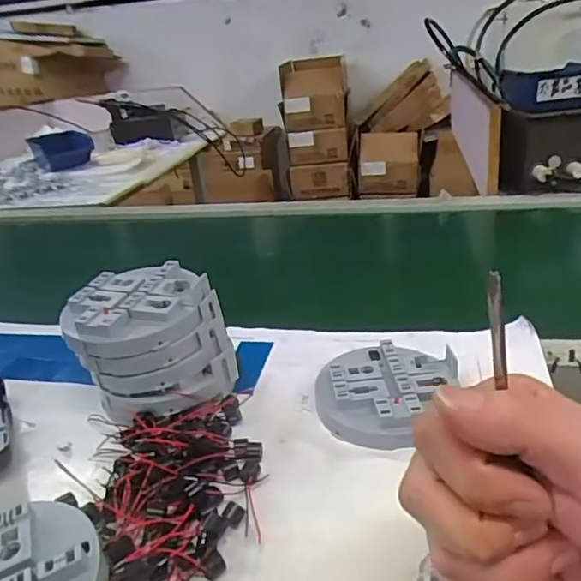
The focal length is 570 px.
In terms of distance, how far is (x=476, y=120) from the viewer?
4.533 feet

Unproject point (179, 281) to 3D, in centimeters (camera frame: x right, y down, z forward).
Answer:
(-8.3, -0.7, 42.3)

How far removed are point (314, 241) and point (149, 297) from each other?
2.073 feet

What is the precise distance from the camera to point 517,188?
913 mm

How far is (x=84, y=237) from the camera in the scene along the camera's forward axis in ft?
3.320

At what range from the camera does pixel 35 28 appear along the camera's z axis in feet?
7.816

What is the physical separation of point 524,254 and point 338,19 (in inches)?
80.43

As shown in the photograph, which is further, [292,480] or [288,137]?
[288,137]

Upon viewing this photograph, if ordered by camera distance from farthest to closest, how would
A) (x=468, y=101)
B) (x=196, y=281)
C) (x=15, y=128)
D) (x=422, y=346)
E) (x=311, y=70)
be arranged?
(x=311, y=70) → (x=15, y=128) → (x=468, y=101) → (x=422, y=346) → (x=196, y=281)

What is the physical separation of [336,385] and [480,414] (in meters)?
0.219

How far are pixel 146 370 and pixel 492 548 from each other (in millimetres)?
256

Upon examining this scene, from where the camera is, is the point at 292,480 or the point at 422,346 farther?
the point at 422,346

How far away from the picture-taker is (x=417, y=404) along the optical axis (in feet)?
1.238

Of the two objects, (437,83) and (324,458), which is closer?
(324,458)

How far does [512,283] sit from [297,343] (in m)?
0.682

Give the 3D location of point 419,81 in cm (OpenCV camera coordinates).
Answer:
(58.4, -94.5, 256.5)

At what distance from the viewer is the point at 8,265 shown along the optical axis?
1.066 m

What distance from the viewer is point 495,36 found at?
1221 mm

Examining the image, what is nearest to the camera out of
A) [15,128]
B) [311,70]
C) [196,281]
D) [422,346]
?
[196,281]

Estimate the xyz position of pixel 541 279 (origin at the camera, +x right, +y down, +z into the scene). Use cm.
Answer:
(46.0, -2.0, 103.9)

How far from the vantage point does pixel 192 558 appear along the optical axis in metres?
0.299

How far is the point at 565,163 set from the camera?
901 millimetres

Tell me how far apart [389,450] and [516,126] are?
644 mm
